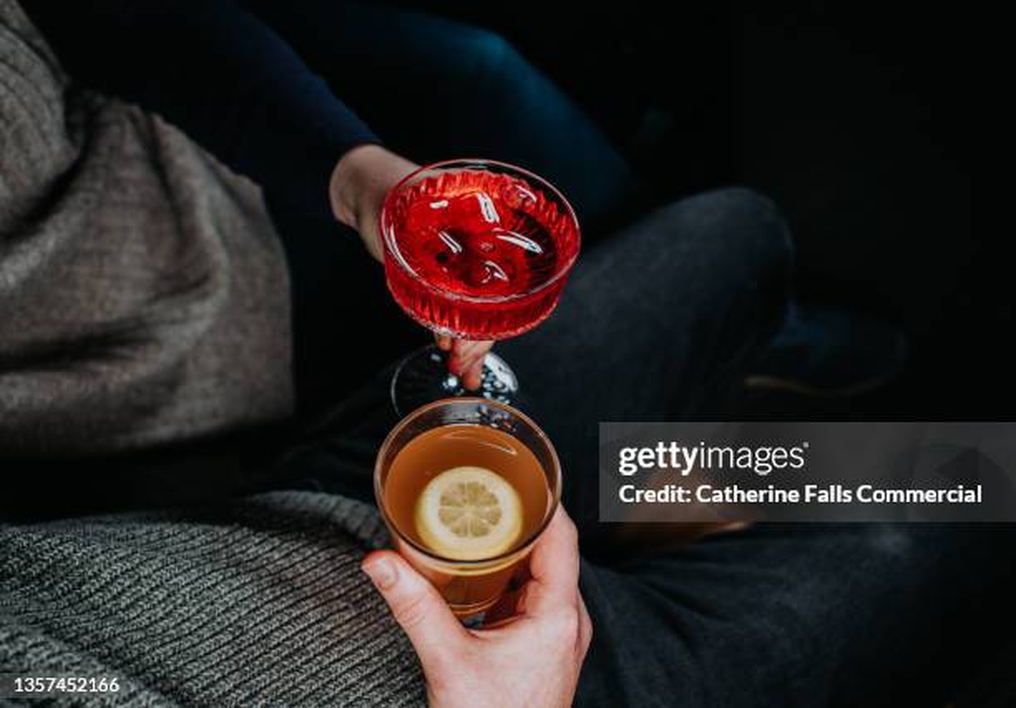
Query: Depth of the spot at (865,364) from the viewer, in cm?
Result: Close to 80.6 centimetres.
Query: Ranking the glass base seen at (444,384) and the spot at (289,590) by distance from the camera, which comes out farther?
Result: The glass base seen at (444,384) is farther.
